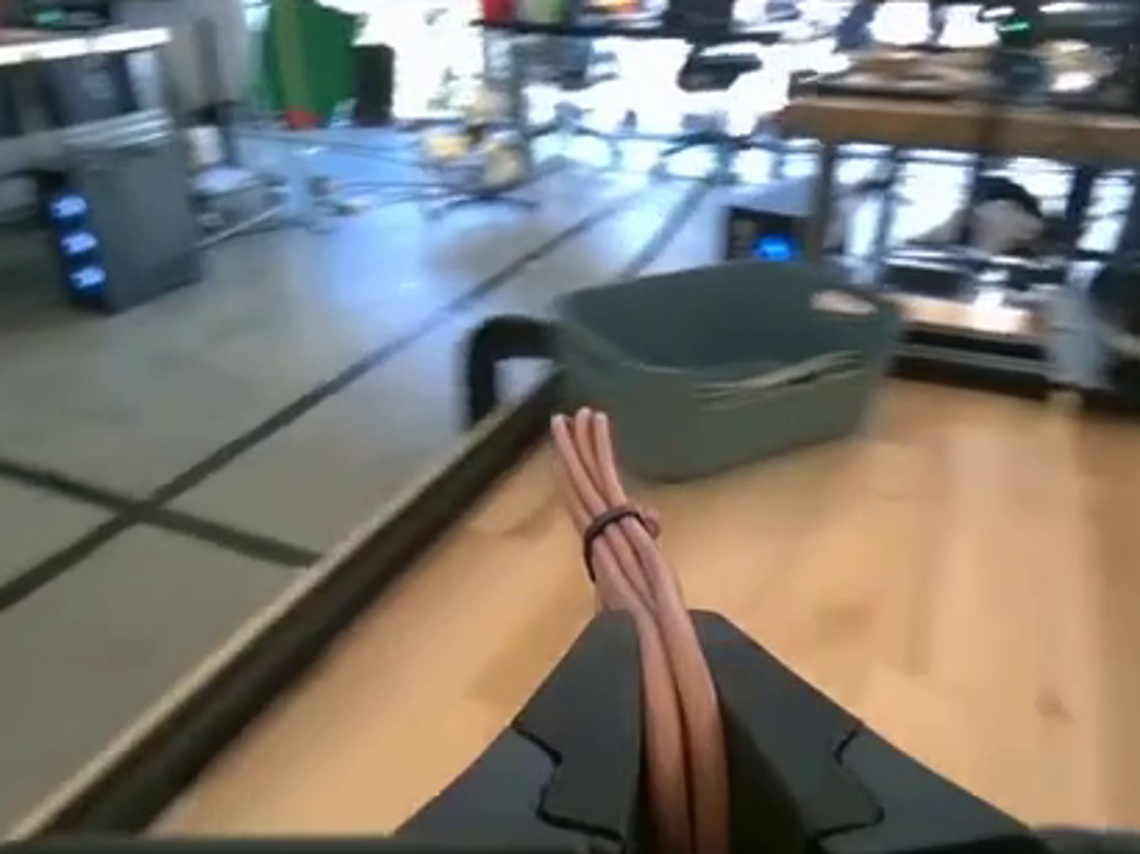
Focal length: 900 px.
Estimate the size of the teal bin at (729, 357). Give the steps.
Actual size ≈ 20.9 cm
Edge pixels: (571, 397), (901, 331)
Size in the image = √((901 − 571)² + (397 − 331)²) = 337 px
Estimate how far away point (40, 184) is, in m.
3.112
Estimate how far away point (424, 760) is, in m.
0.357
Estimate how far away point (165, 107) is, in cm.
368.6
